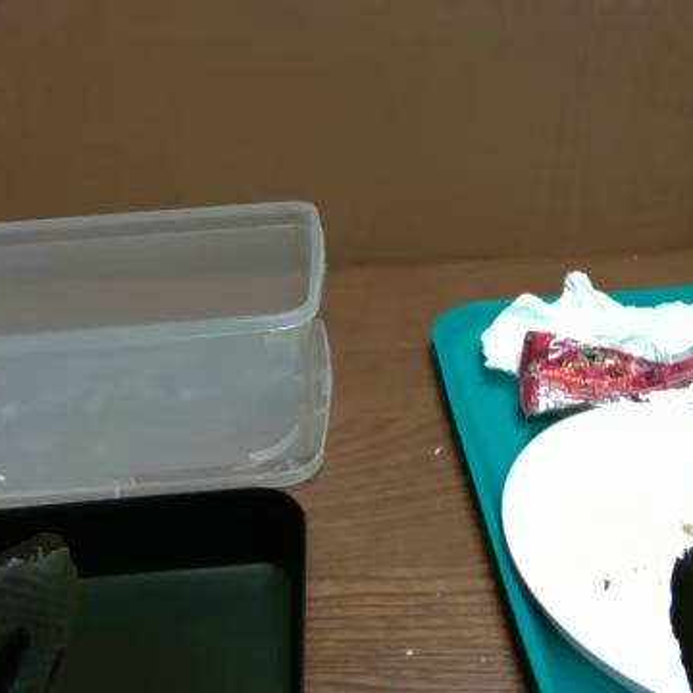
The remaining forward travel before the fingers are even with the plate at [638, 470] is 0.201 m.
The teal tray at [493, 430] is positioned to the gripper's right.
To center on the plate, the arm must translate right.
In the gripper's forward direction, the gap from the tips to the teal tray at [493, 430] measures 0.250 m.
In the gripper's forward direction, the gap from the tips to the black tray at [189, 559] measures 0.153 m.
Seen from the wrist camera, the black tray at [189, 559] is offset from the fingertips by 0.091 m to the left.
